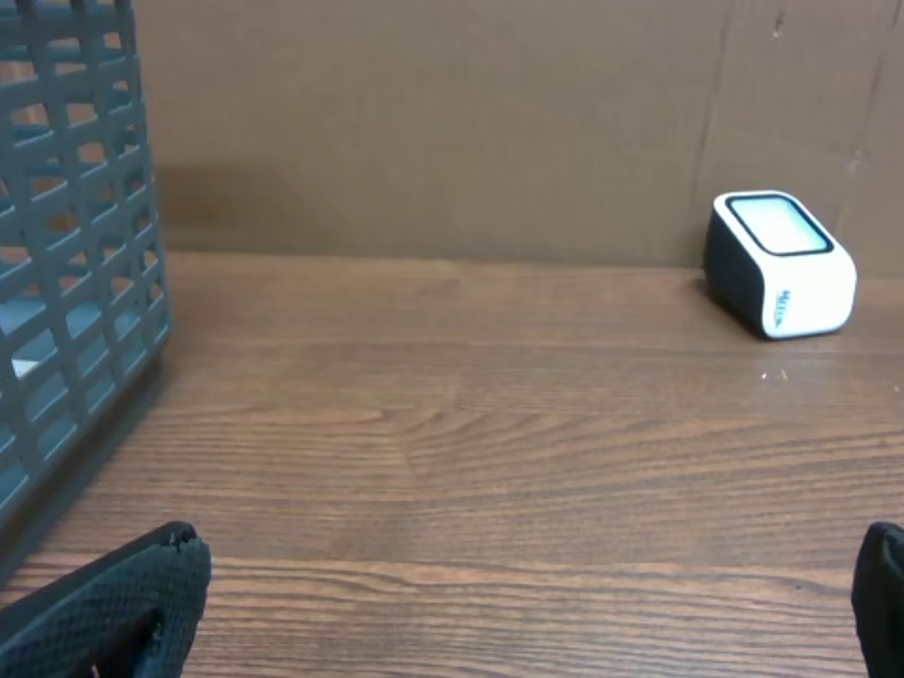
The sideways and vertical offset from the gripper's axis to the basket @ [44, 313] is 22.4 cm to the left and 4.1 cm down.
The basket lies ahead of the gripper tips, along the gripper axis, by 18.9 cm.
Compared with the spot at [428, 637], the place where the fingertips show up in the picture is higher.
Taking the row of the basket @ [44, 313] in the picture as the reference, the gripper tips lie below it.
